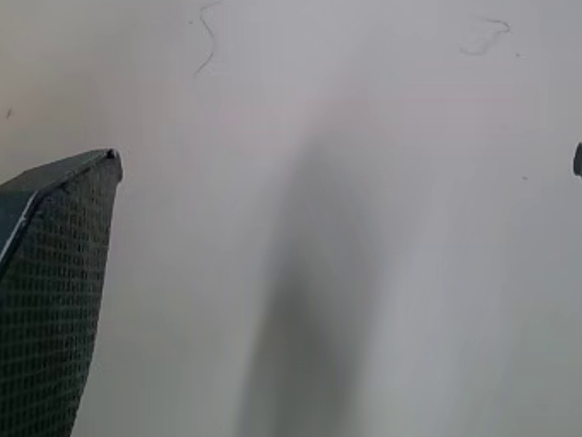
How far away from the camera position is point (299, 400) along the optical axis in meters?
0.132

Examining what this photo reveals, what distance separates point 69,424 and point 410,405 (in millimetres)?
73

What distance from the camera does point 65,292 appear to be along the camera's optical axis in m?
0.078

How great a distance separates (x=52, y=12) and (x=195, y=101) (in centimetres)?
5.7

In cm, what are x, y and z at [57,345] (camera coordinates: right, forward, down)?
(-2.6, 7.6, 1.4)

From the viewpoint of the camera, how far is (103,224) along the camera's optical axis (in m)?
0.092

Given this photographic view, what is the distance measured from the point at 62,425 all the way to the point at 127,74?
0.403ft

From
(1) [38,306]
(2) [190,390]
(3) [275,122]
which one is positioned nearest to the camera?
(1) [38,306]

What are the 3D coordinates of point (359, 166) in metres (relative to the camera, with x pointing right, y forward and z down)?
(0.017, 0.165, -0.013)

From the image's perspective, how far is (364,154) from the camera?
16.7 centimetres

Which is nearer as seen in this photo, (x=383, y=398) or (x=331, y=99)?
(x=383, y=398)

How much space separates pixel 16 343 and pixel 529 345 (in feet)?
0.341

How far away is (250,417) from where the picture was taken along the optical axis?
12.9 cm

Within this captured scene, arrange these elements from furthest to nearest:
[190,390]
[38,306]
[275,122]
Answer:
[275,122]
[190,390]
[38,306]

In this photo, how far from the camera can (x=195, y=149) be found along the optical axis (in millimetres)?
165

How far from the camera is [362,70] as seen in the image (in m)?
0.185

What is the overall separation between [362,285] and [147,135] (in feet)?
0.215

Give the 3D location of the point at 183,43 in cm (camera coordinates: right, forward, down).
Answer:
(-3.1, 18.9, -5.0)

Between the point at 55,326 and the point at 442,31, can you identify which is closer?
the point at 55,326

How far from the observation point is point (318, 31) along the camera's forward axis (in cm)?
19.4

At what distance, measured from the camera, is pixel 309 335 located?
0.139 m

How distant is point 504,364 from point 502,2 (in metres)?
0.119

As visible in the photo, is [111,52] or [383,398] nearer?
[383,398]
